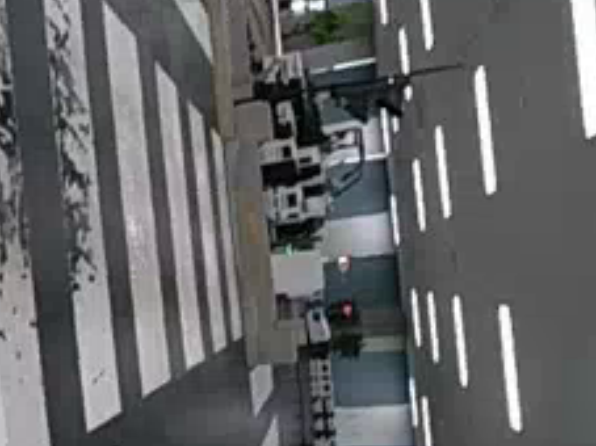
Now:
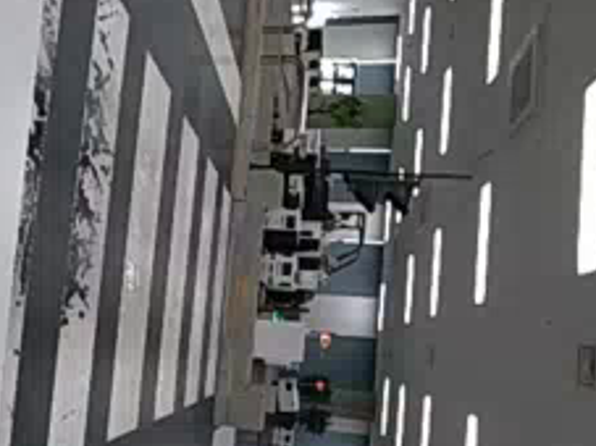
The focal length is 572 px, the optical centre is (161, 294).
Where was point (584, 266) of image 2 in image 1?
[592, 128]
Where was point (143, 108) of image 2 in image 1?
[110, 60]
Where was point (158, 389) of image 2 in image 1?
[185, 339]
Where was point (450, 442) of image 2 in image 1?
[485, 336]
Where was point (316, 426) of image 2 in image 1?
[350, 350]
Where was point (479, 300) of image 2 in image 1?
[490, 189]
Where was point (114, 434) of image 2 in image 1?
[149, 389]
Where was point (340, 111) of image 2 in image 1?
[317, 28]
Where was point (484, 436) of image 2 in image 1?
[517, 322]
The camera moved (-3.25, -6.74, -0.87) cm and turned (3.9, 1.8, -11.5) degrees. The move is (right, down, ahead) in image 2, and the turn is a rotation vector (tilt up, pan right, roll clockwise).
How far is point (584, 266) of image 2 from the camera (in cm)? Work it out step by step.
In image 1: (592, 128)
Lens distortion: too large to triangulate
Depth ≈ 357.2 cm
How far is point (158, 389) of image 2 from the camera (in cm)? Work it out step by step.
In image 1: (185, 339)
Lens distortion: small
Without the rotation = (185, 339) rotated by (-3.9, -1.8, 11.5) degrees = (154, 380)
Shift in y = 380 − 389 = -9 px, too small to triangulate
Depth ≈ 409.9 cm
